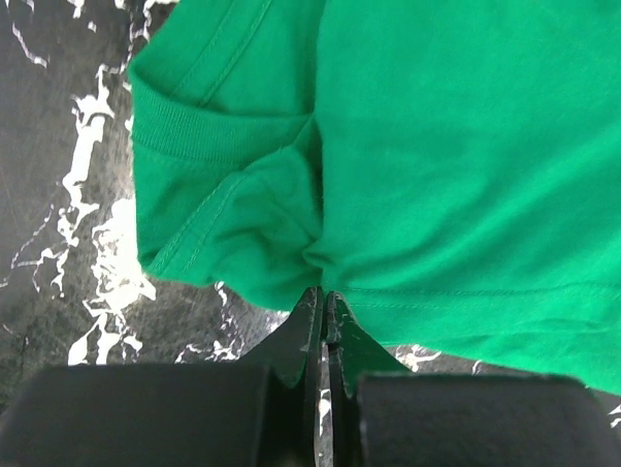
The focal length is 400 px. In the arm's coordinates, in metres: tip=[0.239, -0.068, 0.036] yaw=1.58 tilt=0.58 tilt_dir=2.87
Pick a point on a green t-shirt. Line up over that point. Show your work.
Green t-shirt: at (444, 162)
Where the gripper would land: (321, 291)
Offset right in the picture ~ 0.049 m
Offset up in the picture ~ 0.051 m
Picture right, in the arm's axes = (cos(yaw), sin(yaw)) = (cos(1.58), sin(1.58)) = (-0.009, 1.000)
Picture up, in the arm's axes = (-sin(yaw), cos(yaw)) = (-1.000, -0.009)
Move = offset right * picture right + offset up * picture up = 0.049 * (-0.009, 1.000) + 0.051 * (-1.000, -0.009) = (-0.051, 0.049) m
Target = tip + move = (0.239, -0.068) + (-0.051, 0.049) = (0.188, -0.019) m
Length of the move = sqrt((-0.051)**2 + 0.049**2) = 0.071 m
Lined up to begin with (within 0.02 m)? 0.071 >= 0.02, so no
